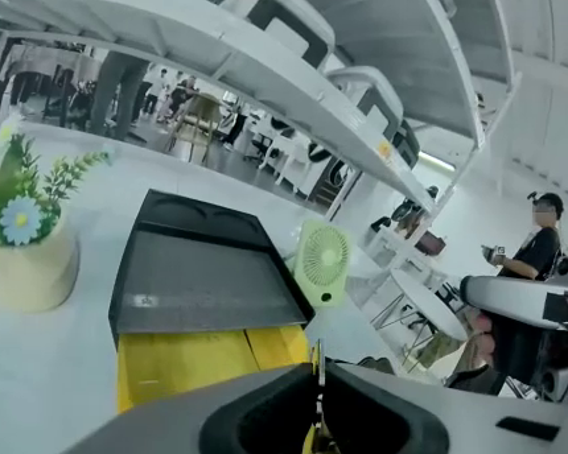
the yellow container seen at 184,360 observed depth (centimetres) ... 16.9
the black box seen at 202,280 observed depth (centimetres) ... 21.4
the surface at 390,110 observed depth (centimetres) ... 63.2
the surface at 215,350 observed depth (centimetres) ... 19.5
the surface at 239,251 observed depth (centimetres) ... 29.8
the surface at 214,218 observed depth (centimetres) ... 32.7
